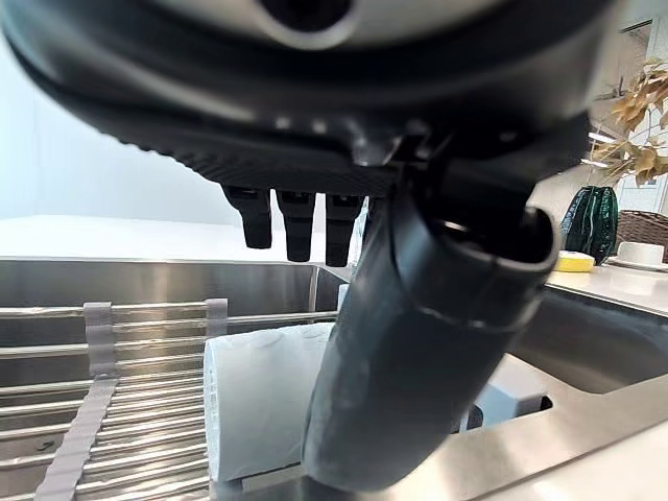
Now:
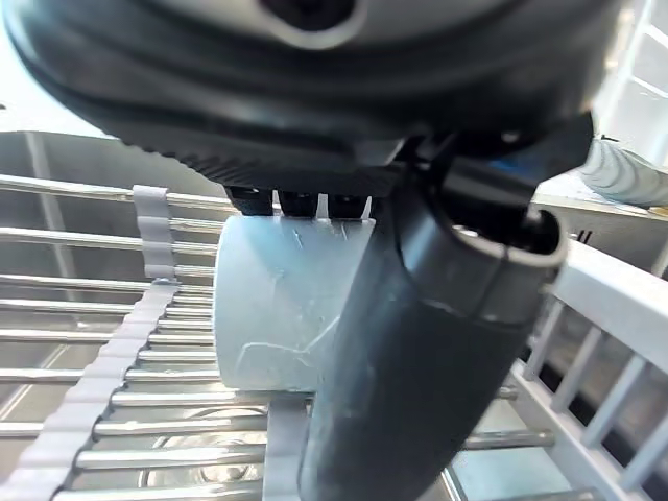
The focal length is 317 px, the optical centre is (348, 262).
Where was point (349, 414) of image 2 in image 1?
on the gripper
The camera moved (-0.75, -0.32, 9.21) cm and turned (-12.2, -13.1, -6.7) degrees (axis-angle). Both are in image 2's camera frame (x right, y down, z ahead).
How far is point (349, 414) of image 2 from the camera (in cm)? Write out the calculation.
Same point in image 1: it moves with the camera, so can't triangulate
Depth by eye ~ 6.8 cm
